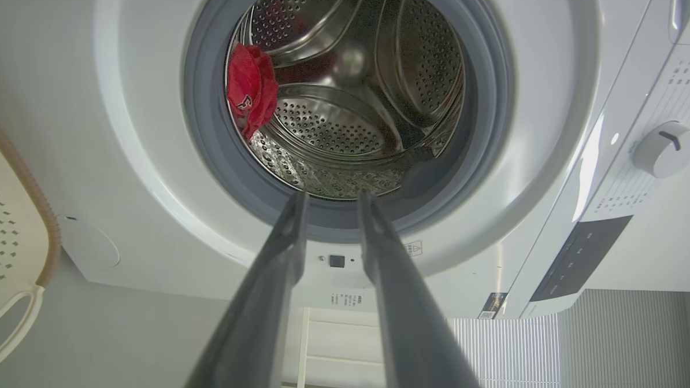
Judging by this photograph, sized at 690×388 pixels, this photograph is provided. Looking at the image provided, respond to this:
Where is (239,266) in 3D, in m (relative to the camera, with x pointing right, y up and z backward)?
(-0.156, -0.107, -0.419)

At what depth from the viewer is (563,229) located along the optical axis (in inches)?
13.91

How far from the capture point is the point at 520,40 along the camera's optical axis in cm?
25.3

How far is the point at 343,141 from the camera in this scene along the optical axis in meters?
0.75

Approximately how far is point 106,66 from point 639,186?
0.60 m

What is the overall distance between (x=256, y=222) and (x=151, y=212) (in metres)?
0.14

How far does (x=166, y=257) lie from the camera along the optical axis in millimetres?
423

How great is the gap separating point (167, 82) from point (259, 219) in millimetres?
198

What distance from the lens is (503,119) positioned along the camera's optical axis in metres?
0.29

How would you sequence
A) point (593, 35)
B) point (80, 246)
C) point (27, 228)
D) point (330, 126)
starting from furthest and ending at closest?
1. point (330, 126)
2. point (80, 246)
3. point (27, 228)
4. point (593, 35)

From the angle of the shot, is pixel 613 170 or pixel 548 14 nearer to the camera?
pixel 548 14

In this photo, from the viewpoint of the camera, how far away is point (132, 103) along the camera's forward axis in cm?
30.7

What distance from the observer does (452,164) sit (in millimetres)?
340

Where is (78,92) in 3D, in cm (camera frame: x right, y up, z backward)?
(-28.5, 10.8, -28.4)

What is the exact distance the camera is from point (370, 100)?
0.67 m

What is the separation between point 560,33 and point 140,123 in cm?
44.3

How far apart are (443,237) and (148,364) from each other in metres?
0.78

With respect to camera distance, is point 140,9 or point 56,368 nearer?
point 140,9

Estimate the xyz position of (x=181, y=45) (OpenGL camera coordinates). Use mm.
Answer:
(-165, 149, -273)

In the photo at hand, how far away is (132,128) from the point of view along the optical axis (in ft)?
1.05

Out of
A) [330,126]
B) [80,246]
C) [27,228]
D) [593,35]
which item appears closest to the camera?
[593,35]

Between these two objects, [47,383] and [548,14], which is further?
[47,383]

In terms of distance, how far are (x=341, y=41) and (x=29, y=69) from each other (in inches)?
19.68
